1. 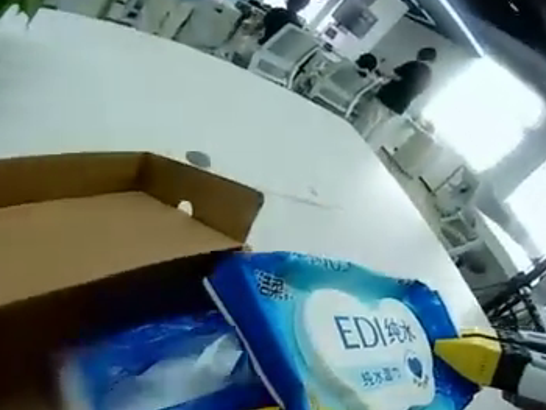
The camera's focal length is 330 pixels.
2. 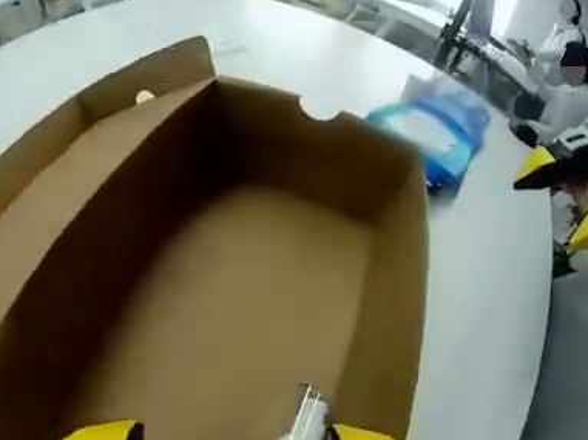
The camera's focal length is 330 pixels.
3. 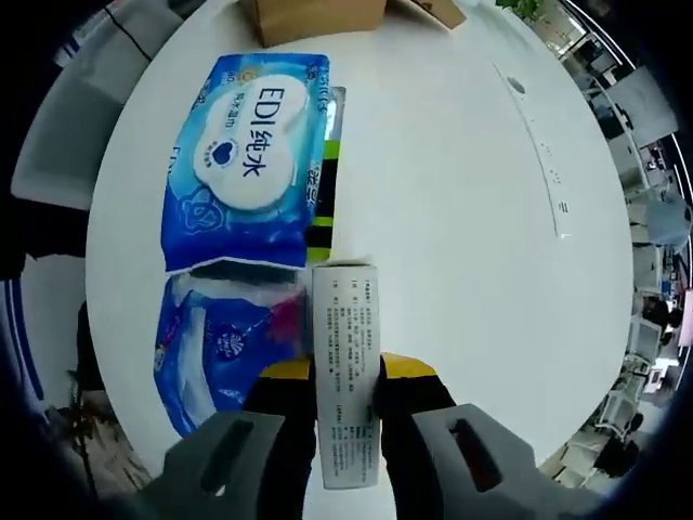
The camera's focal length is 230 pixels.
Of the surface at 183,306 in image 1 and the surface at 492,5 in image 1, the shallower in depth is the surface at 183,306 in image 1.
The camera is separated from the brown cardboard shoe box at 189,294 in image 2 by 7.8in.
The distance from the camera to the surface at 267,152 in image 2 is 9.7in.
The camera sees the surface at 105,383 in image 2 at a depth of 5.8in.
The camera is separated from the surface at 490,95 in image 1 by 149.2in.
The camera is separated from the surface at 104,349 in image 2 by 6.2in.
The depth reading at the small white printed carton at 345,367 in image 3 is 3.3in.
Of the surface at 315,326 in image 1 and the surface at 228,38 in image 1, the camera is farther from the surface at 228,38 in image 1.
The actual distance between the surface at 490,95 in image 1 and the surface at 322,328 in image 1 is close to 198.9in.
